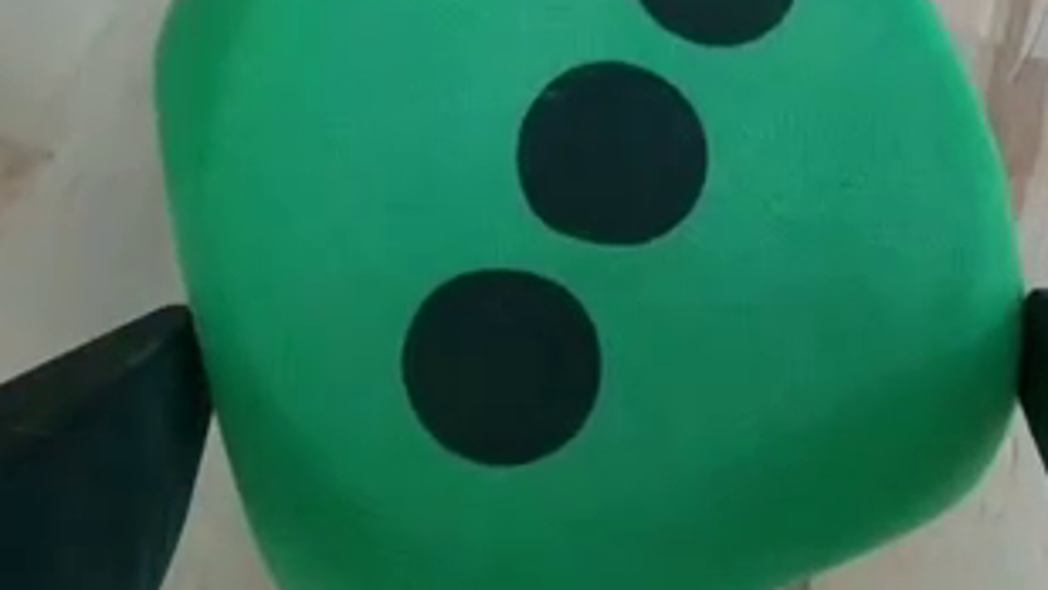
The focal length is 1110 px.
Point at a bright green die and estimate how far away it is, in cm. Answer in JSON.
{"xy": [585, 167], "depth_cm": 10.0}
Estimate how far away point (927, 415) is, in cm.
10.0
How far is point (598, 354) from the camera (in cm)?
9.7
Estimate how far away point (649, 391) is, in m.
0.096
